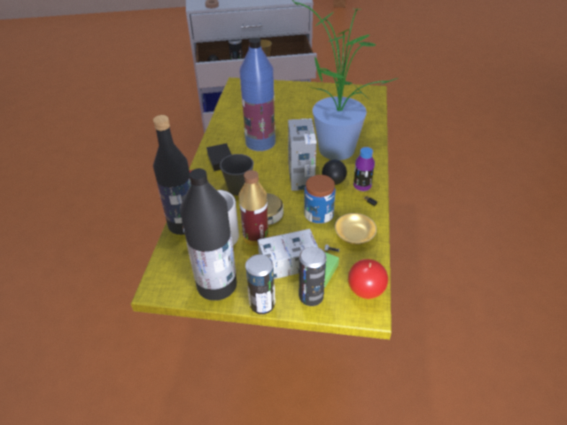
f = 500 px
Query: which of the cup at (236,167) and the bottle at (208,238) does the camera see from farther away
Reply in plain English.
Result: The cup, it's more distant.
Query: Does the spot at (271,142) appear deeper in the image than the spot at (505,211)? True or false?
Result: false
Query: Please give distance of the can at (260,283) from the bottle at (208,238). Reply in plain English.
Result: Approximately 0.4 feet.
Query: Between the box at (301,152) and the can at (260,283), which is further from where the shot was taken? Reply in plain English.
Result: The farther one is the box.
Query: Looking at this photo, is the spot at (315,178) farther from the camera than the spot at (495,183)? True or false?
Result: false
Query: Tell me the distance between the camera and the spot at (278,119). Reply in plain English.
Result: 5.1 feet, roughly.
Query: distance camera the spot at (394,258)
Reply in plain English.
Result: Its depth is about 7.4 feet.
